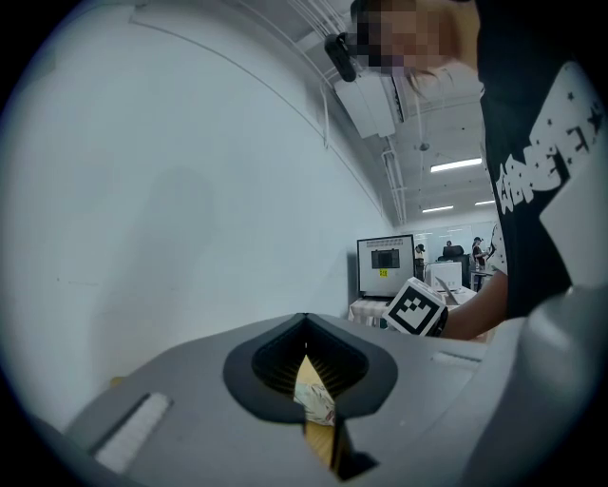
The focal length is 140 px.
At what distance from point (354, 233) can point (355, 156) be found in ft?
5.295

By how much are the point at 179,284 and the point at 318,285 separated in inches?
26.07

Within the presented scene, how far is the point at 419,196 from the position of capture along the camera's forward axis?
4.366 metres

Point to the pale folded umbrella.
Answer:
(314,400)

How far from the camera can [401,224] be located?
17.704 ft

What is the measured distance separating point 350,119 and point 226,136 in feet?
7.702

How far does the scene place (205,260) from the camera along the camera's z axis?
379mm

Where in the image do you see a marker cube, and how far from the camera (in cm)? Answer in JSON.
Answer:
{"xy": [416, 307], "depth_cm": 14.0}

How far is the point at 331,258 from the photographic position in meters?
0.947

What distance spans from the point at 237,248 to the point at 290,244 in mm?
260

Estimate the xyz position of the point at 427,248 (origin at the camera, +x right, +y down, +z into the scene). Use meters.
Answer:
(4.844, 0.260, 4.646)

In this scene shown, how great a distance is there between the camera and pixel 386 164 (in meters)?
2.242

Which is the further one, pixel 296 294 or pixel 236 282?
pixel 296 294

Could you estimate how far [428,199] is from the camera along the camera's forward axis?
4.218 meters

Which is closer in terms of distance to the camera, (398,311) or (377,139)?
(398,311)

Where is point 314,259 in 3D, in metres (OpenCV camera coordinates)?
(0.058, 0.096, 0.798)

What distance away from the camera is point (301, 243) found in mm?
726

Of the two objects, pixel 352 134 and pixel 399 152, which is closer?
pixel 352 134

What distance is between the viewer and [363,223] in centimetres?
169.5
